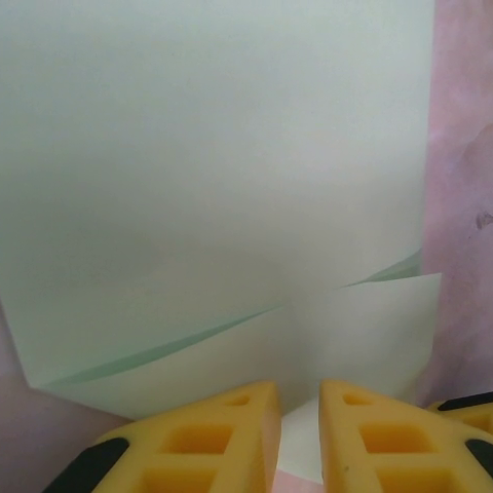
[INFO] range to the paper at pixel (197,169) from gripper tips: 2.2 in
